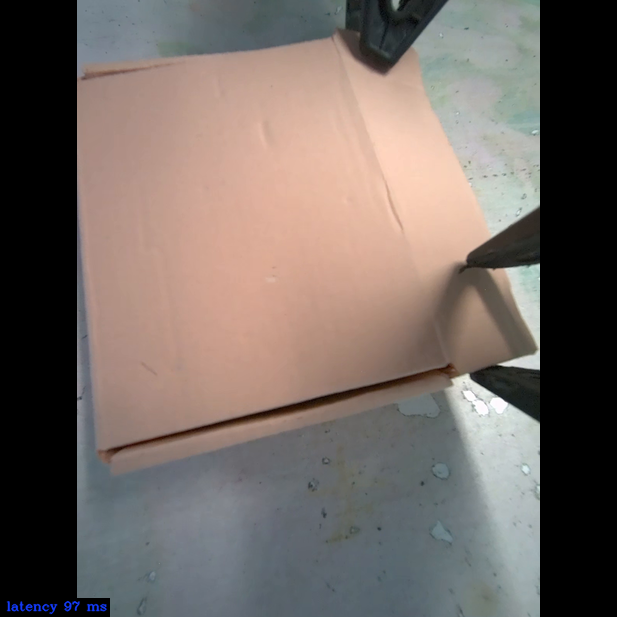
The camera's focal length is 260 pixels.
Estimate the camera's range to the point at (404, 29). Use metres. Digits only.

0.112

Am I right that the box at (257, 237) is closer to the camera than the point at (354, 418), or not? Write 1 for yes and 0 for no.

1

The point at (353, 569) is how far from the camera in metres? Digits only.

0.100

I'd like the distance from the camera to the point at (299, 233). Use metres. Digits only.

0.093

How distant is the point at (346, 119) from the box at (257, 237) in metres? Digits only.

0.064

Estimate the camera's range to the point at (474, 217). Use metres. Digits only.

0.097

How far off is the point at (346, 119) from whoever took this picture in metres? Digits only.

0.109

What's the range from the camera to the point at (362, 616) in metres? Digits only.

0.095

